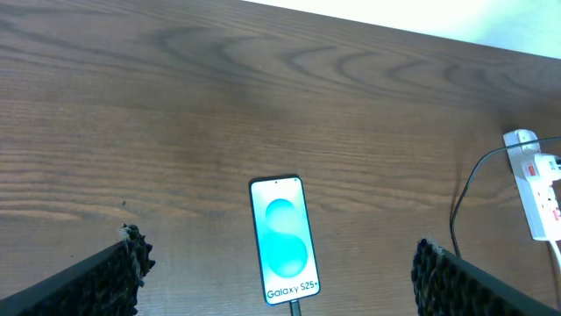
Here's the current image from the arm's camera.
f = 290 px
The camera is separated from the phone by 38 centimeters.
